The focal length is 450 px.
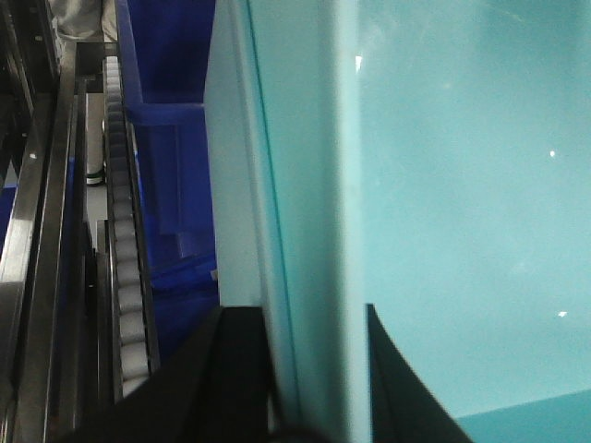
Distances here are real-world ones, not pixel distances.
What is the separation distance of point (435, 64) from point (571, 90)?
7.6cm

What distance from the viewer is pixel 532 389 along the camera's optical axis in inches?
8.95

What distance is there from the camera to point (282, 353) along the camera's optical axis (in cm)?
9.2

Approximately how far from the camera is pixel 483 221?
0.214 m

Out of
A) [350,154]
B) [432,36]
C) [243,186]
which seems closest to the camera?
[350,154]

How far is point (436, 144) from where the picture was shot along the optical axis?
0.205 metres

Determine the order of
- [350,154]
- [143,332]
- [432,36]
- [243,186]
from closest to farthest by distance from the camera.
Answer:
[350,154] → [243,186] → [432,36] → [143,332]

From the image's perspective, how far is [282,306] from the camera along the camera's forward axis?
9.5 centimetres

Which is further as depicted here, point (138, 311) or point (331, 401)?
point (138, 311)

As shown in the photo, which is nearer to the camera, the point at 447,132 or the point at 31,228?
the point at 447,132

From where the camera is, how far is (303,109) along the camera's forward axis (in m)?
0.086

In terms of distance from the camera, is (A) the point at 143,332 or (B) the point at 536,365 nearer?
(B) the point at 536,365

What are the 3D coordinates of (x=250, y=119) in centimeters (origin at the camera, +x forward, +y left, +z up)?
(11.2, 0.8, 2.0)

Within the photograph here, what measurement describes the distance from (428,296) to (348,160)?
156 mm

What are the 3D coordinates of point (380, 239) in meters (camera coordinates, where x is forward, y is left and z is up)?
(0.205, -0.043, -0.017)

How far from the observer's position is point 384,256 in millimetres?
205

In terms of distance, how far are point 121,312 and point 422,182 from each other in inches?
14.80

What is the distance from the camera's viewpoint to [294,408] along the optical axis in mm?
89

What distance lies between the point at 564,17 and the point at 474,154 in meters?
0.081

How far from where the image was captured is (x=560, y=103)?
22.1 centimetres

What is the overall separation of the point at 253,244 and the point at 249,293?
0.060 ft

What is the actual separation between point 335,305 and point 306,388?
0.021m

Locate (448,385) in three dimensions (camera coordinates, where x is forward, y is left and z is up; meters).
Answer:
(0.215, -0.077, -0.086)
